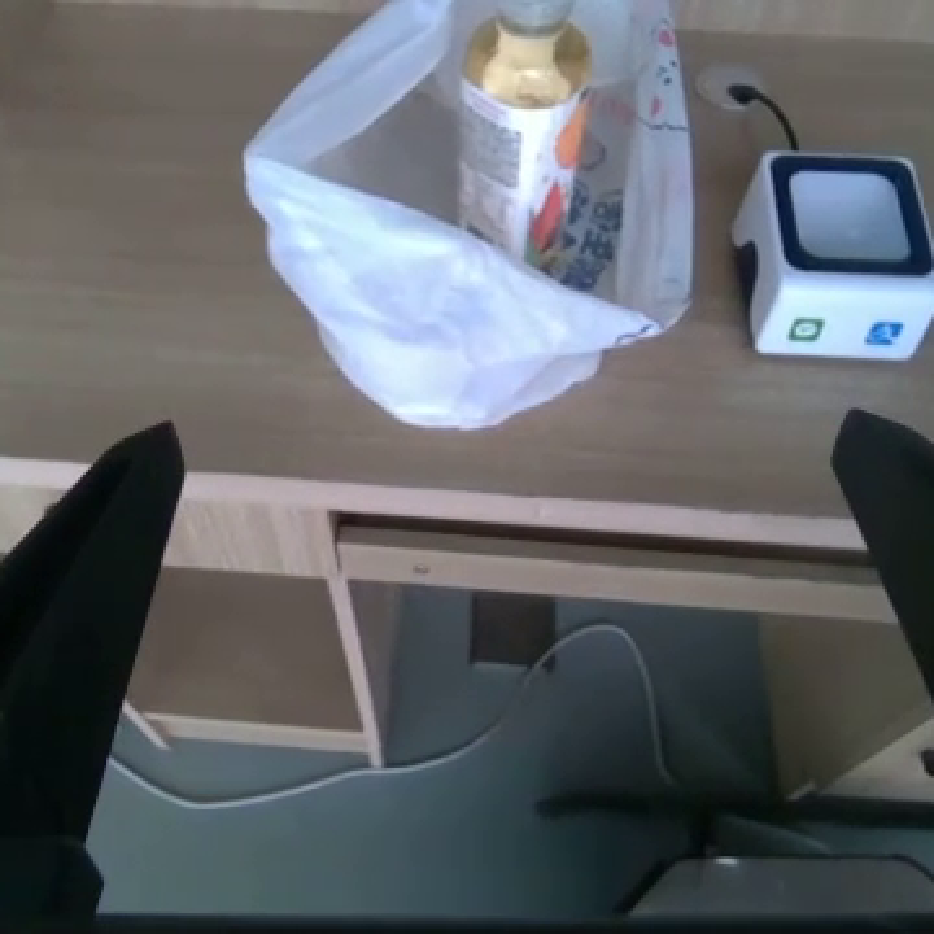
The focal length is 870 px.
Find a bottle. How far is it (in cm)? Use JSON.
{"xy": [525, 53], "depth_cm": 44.5}
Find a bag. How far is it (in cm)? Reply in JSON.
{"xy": [463, 338], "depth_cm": 42.6}
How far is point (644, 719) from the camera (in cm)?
112.9
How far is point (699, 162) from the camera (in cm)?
63.2
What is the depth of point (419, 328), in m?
0.43
